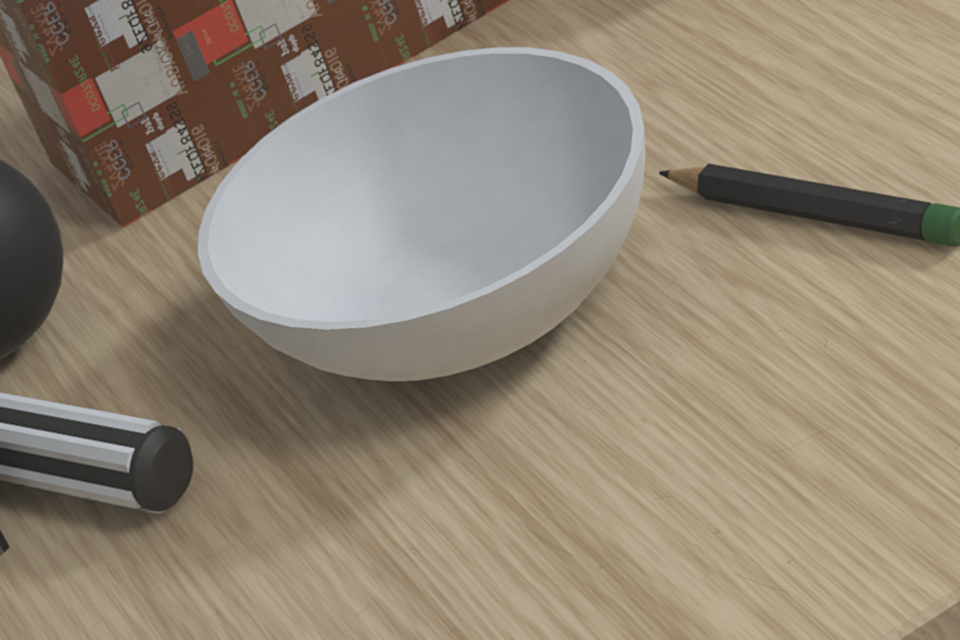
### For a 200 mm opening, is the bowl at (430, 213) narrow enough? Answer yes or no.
yes

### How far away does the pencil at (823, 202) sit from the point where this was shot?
~679 mm

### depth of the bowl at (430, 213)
~732 mm

